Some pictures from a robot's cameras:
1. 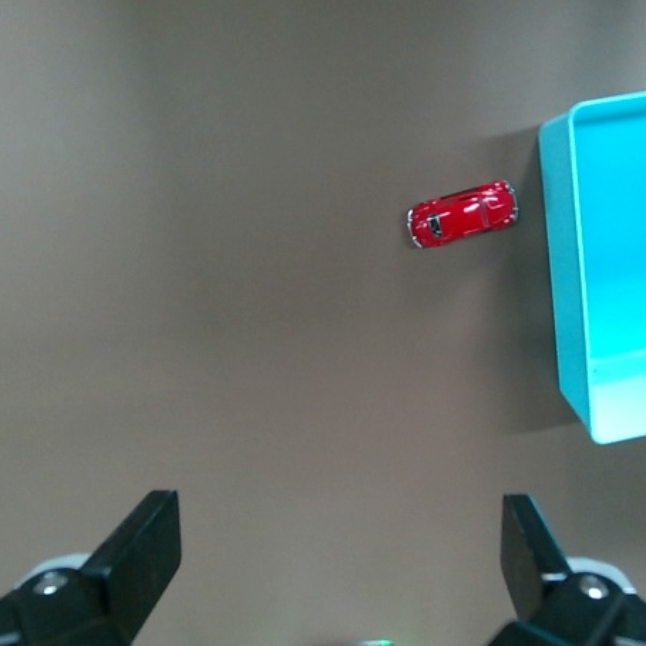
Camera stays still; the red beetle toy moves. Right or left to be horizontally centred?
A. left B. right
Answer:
A
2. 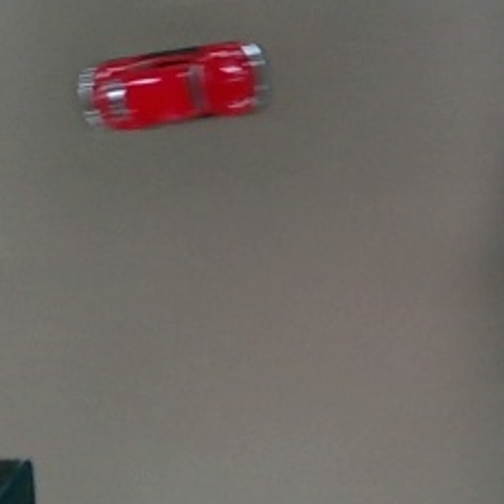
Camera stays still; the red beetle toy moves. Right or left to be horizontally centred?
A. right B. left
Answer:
A
